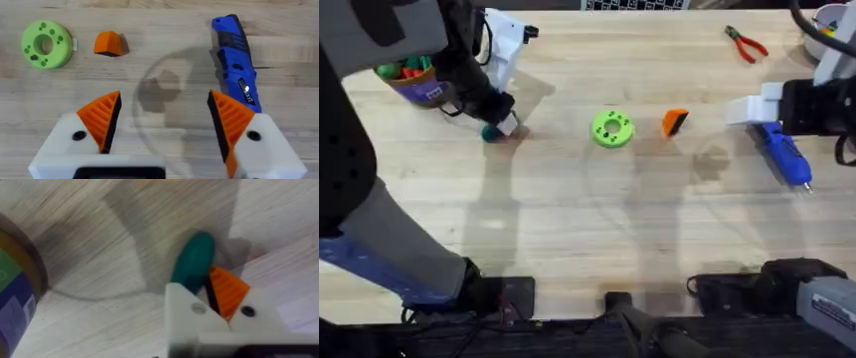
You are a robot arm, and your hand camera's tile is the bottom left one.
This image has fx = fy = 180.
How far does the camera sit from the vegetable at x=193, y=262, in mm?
Roughly 186 mm.
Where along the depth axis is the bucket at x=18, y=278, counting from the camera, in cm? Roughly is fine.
Roughly 16 cm.
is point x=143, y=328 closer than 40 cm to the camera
Yep.
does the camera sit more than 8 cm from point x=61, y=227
Yep.
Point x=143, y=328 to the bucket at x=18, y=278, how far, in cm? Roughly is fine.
Roughly 15 cm.
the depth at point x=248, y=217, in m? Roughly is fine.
Roughly 0.17 m.
